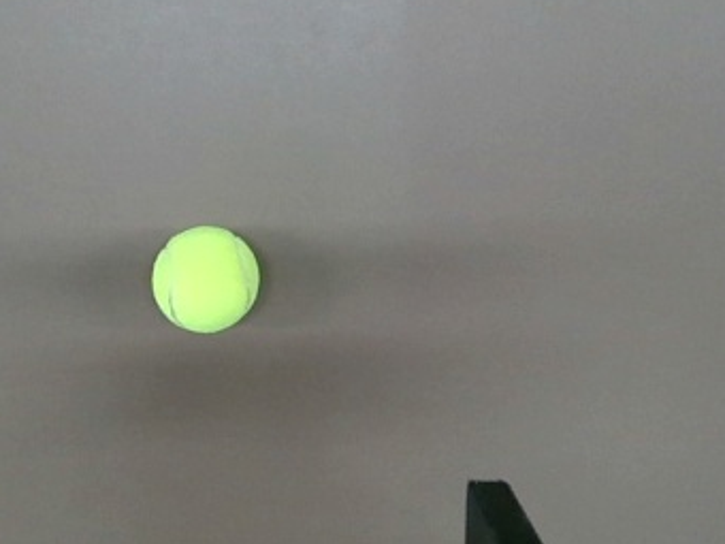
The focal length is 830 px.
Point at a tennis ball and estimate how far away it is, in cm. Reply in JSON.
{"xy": [207, 280], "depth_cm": 47.4}
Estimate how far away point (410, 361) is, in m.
0.54
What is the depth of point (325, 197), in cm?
52.5
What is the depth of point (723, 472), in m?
0.56
